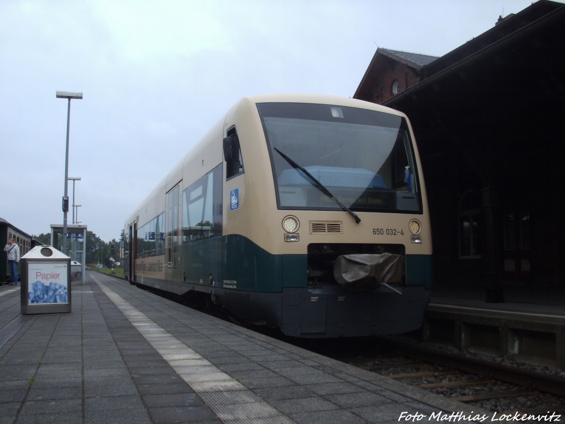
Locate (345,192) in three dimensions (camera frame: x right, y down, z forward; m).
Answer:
(0.77, -0.23, 6.81)

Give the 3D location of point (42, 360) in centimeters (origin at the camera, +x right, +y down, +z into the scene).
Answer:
(-216, 133, 502)

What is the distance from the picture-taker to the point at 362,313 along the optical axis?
6531 millimetres

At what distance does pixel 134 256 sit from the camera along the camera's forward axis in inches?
814

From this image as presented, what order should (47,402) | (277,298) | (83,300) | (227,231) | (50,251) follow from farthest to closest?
(83,300) → (50,251) → (227,231) → (277,298) → (47,402)

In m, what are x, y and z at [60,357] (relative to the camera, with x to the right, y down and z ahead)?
(-2.05, 1.34, 5.16)

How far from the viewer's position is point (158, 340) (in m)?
6.30

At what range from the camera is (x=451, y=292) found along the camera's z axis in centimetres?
1382

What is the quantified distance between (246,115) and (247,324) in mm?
3374

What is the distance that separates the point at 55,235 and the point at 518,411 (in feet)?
81.2

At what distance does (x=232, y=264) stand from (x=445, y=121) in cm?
601

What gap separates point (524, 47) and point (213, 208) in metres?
5.29

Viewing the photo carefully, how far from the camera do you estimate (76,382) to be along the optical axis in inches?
161

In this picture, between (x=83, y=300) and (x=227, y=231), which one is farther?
(x=83, y=300)

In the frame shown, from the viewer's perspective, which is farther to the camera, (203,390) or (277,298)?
(277,298)

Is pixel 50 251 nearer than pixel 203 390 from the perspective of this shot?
No

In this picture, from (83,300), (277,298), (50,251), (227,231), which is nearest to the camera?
(277,298)

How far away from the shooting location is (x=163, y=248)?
13000 mm

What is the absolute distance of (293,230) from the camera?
6.36 m

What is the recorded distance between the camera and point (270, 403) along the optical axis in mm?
3547

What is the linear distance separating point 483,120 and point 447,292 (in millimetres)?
4881

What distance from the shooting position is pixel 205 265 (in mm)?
8578

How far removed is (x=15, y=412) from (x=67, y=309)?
657cm
